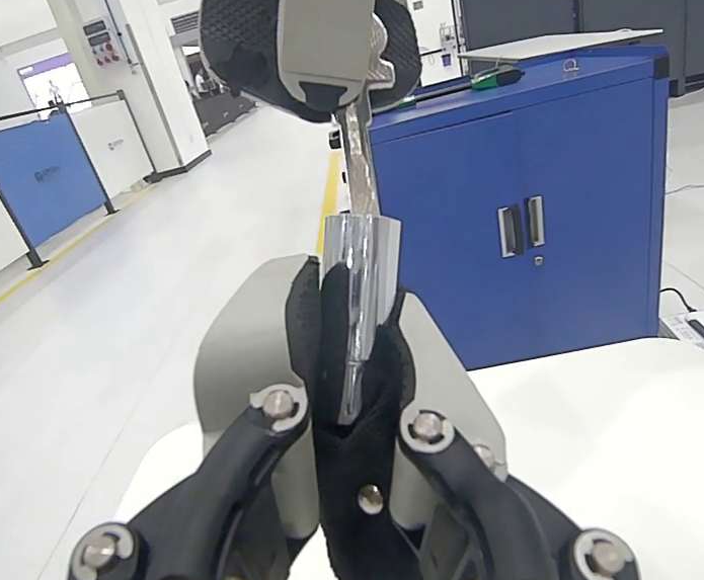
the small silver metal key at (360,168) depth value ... 13 centimetres
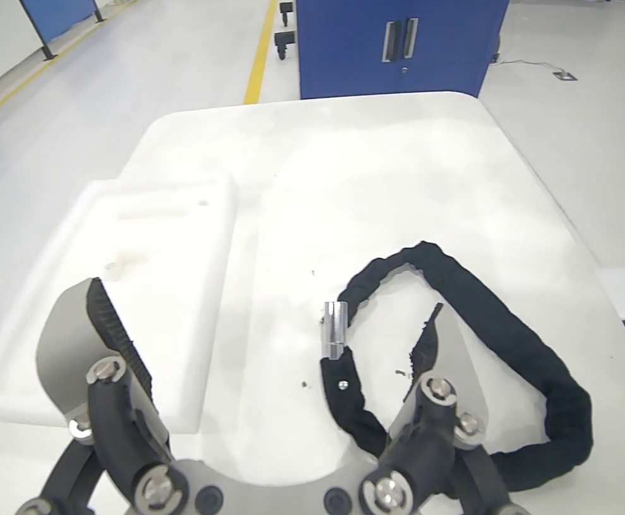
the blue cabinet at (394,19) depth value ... 97 centimetres
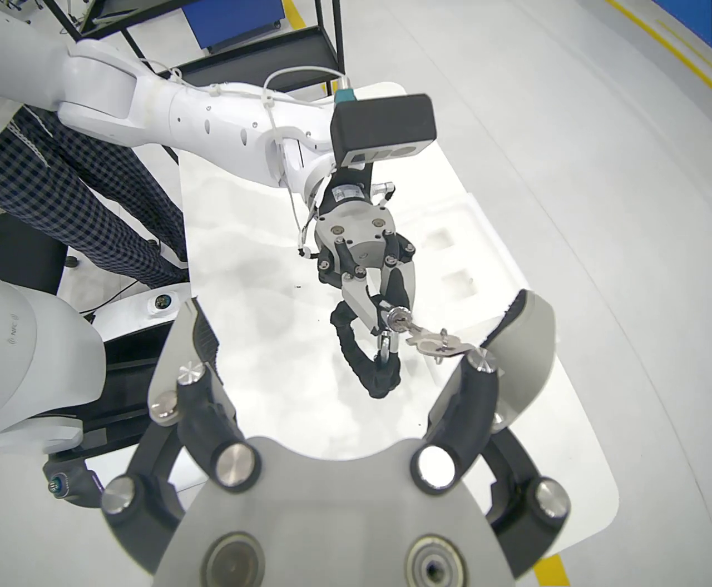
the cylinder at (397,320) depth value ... 19 centimetres
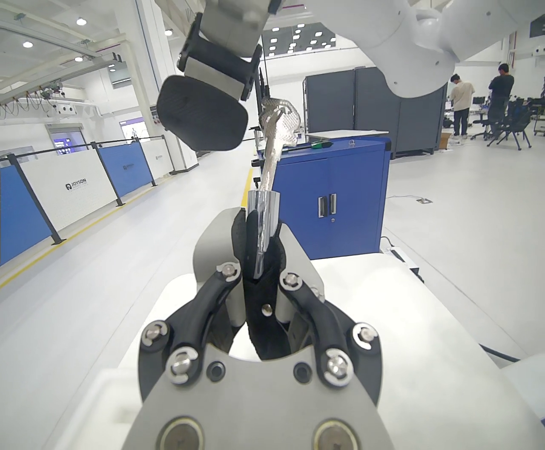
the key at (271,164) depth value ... 12 centimetres
